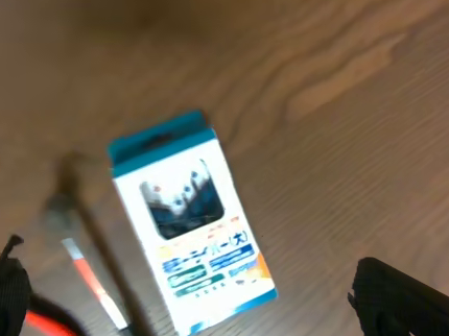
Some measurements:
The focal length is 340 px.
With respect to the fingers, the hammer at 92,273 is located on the left.
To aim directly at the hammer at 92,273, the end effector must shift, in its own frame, down.
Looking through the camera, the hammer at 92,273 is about 25.2 centimetres away.
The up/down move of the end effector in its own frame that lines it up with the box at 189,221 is 6.4 centimetres down.
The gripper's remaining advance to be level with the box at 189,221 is 12.5 centimetres.
